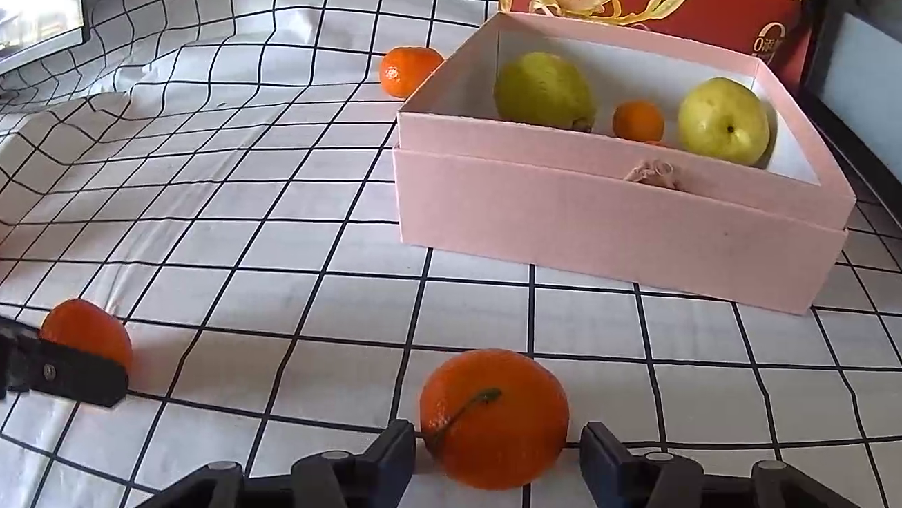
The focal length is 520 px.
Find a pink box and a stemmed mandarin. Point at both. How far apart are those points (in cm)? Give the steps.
Pink box: pixel (618, 221), depth ≈ 20.7 cm
Stemmed mandarin: pixel (493, 418), depth ≈ 12.6 cm
Difference in the image plane ≈ 8.2 cm
Depth difference = 20.7 - 12.6 = 8.1 cm
Distance = √(difference in the image plane² + depth difference²) = √(8.2² + 8.1²) = 11.5 cm
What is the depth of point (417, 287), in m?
0.223
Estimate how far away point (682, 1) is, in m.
0.297
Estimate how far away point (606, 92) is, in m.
0.346
